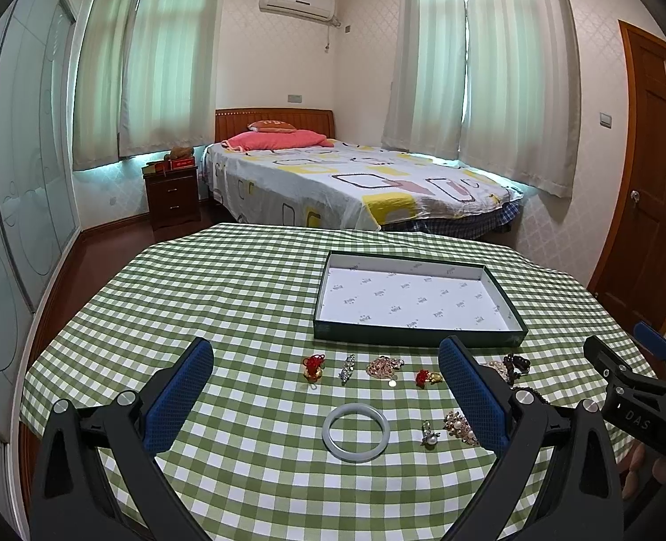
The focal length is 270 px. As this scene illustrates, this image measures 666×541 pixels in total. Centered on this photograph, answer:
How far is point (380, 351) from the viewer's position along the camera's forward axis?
0.358 meters

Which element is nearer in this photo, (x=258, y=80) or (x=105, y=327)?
(x=105, y=327)

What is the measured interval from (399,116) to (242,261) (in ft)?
6.987

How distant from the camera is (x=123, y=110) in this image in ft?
4.721

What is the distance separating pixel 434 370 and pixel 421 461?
0.135 m

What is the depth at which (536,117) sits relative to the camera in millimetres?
1175

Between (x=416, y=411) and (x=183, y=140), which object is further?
(x=183, y=140)

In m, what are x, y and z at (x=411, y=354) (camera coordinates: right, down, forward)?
(0.108, 0.115, 0.353)

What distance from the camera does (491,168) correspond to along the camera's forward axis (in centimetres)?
157.0

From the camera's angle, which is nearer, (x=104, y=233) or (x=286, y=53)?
(x=104, y=233)

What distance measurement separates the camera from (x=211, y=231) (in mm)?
707

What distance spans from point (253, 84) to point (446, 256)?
8.615ft

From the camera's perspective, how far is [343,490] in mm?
189

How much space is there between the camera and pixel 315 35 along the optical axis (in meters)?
2.208

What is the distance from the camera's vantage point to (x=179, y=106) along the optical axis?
1798 millimetres

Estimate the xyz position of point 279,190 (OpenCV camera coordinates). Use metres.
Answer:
(-0.227, -0.338, 1.109)

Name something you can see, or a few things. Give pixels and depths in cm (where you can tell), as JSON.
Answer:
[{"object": "pale bangle", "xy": [356, 433]}, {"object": "red knot charm", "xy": [314, 368], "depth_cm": 31.0}, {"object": "slim brooch", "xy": [348, 368], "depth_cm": 32.1}]

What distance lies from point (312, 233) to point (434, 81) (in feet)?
6.198
